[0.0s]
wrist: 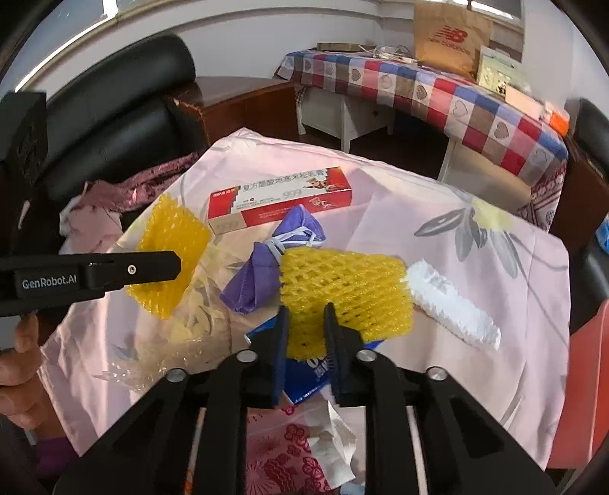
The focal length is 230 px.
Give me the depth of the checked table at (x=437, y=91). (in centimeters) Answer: 53.9 cm.
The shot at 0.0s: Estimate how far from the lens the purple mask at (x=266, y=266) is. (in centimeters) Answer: 16.6 cm.
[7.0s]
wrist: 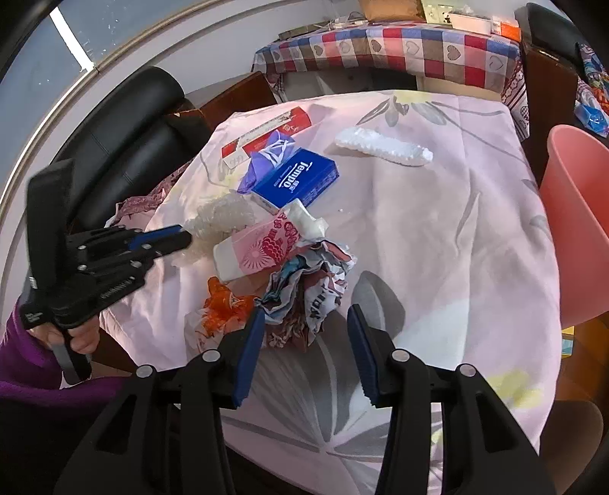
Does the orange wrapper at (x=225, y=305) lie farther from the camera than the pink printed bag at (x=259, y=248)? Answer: No.
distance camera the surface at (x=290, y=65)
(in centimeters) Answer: 93.4 cm.
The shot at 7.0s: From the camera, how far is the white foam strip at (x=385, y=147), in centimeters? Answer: 21.1 cm.
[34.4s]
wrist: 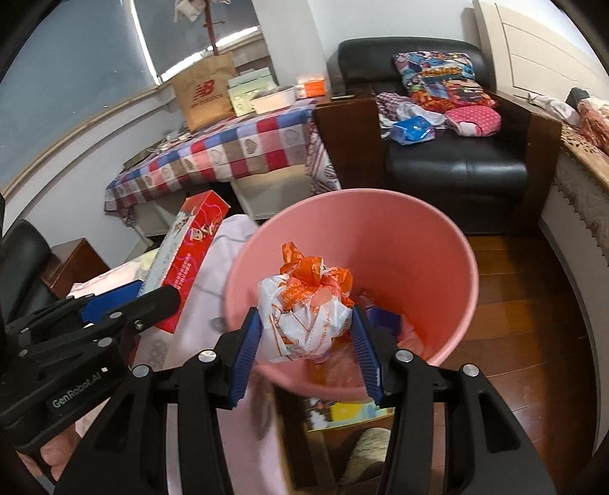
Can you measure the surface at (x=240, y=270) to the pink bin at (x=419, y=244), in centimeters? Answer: 19.8 cm.
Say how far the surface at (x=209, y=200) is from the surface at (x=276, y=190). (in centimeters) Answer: 81.0 cm.
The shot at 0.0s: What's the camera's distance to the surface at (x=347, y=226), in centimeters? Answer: 21.1 cm.
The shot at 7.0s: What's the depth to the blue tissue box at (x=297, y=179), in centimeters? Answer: 21.3 cm.
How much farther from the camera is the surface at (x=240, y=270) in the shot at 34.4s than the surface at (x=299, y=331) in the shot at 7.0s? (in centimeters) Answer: 7.9 cm.
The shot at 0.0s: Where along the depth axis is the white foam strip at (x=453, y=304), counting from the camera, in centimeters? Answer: 14.0 cm.
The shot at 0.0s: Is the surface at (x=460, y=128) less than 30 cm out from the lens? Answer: No.
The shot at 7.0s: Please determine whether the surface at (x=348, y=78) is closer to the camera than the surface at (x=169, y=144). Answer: No.
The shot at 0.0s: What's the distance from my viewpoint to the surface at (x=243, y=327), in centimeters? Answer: 16.3 cm.
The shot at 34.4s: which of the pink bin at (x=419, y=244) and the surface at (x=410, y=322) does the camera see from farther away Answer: The surface at (x=410, y=322).
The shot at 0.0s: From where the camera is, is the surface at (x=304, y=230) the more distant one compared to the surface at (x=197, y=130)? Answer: No.
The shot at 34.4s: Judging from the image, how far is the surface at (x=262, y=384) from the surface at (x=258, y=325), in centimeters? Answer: 15.1 cm.
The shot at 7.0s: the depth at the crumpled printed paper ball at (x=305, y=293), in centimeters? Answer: 14.1 cm.
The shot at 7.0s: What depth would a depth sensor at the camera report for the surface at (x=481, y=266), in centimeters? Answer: 13.4 cm.
